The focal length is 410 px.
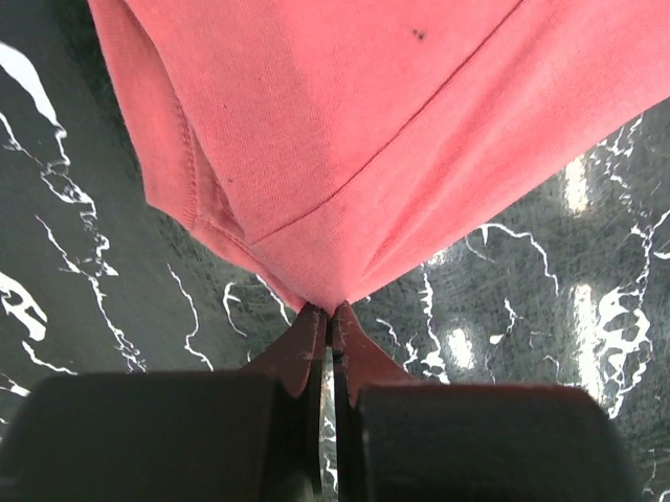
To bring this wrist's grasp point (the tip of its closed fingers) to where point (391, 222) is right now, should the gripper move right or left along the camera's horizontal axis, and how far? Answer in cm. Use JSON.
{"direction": "right", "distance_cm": 2.1}

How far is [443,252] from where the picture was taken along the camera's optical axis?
0.560 ft

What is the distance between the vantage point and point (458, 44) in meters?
0.127

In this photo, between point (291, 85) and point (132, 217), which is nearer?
point (291, 85)

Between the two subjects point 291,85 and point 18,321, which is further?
point 18,321

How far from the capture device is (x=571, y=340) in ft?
0.652

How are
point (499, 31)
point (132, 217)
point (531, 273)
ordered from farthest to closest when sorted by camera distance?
point (531, 273) > point (132, 217) > point (499, 31)

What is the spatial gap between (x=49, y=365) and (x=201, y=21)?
0.523 ft

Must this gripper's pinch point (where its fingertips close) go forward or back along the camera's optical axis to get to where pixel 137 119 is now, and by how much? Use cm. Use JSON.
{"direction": "back", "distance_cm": 2.0}

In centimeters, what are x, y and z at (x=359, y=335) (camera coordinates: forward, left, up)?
(10.4, -0.6, -2.0)

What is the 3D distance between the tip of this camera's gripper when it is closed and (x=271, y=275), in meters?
0.026

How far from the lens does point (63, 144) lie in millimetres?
139

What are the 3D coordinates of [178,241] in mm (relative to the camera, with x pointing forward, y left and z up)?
(158, 62, 5)

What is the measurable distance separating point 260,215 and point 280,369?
2.83 inches

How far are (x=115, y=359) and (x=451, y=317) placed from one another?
0.501 ft

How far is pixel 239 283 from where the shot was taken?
0.169 meters

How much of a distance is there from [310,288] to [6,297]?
124 millimetres

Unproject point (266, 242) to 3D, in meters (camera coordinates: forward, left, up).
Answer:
(0.146, 0.025, 0.005)

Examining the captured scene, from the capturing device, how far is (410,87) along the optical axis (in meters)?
0.131

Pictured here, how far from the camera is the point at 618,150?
156 millimetres

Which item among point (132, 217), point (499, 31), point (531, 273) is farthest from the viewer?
point (531, 273)

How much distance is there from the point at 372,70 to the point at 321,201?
45 millimetres

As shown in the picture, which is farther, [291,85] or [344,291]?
[344,291]

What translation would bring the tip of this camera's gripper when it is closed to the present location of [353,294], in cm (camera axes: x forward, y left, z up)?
(0.9, -0.8, 0.4)

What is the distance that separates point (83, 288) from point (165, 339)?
0.039 m

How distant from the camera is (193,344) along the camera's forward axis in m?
0.181

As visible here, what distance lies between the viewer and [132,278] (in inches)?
6.46
